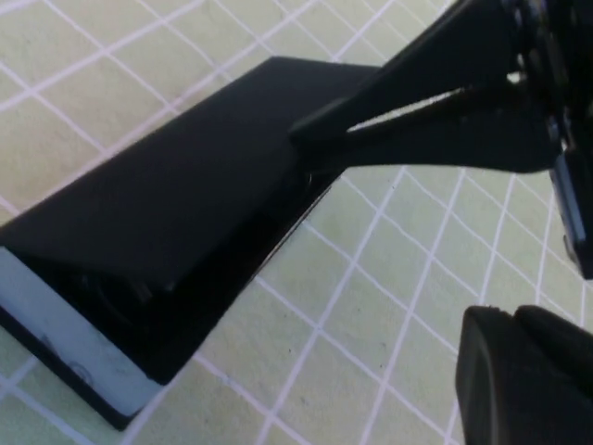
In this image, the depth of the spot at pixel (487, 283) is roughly 0.345 m.
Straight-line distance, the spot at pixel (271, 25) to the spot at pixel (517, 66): 0.248 m.
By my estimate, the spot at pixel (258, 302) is 0.240 m from the camera.
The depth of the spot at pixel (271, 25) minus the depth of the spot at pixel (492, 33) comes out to 0.221 m.
